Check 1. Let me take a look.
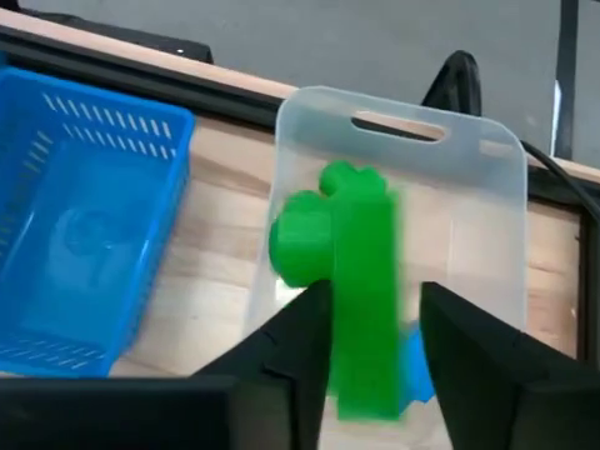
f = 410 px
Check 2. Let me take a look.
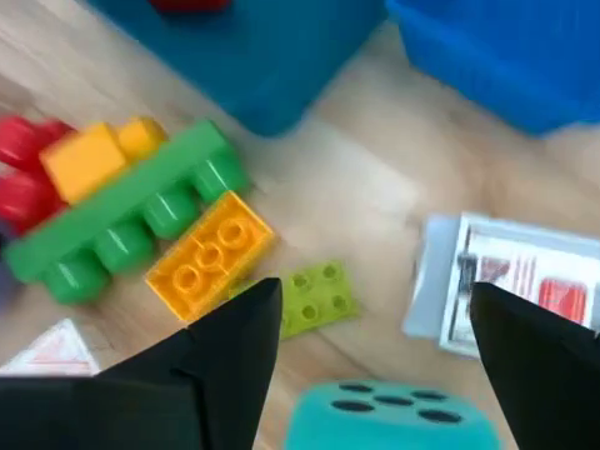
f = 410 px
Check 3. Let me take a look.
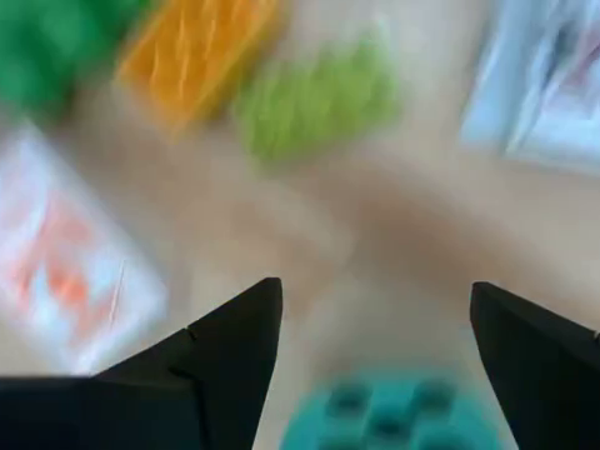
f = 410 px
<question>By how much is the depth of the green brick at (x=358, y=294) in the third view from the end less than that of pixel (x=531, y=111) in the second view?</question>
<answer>79 mm</answer>
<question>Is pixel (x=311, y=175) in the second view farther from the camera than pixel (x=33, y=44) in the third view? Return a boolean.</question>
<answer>True</answer>
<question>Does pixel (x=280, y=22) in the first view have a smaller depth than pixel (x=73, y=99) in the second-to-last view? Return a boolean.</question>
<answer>False</answer>
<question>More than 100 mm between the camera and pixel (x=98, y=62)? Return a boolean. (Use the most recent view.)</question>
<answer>True</answer>
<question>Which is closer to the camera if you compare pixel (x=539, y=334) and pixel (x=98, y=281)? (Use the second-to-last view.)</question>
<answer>Pixel (x=539, y=334)</answer>
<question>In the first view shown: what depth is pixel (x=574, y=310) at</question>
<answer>~272 mm</answer>
